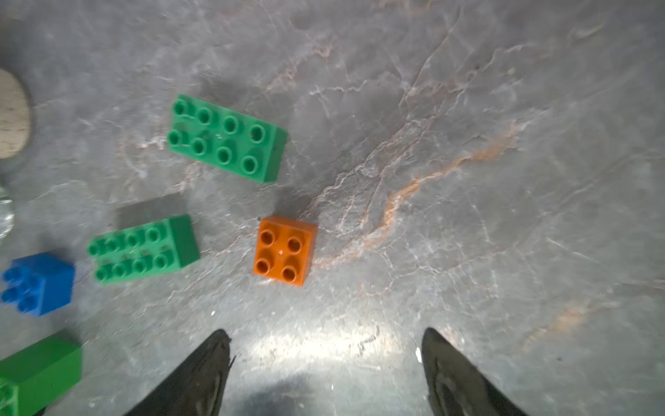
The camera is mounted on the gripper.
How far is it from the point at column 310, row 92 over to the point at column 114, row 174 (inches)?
It's about 6.1in.
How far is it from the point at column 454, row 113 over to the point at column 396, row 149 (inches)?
It's about 1.4in.
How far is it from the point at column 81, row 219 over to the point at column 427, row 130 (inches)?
It's about 10.2in.
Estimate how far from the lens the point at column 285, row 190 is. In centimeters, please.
It's roughly 15.2cm from the lens.
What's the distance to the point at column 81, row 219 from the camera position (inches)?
Its depth is about 7.1in.
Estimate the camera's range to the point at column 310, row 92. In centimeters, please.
Estimated at 14.3cm.
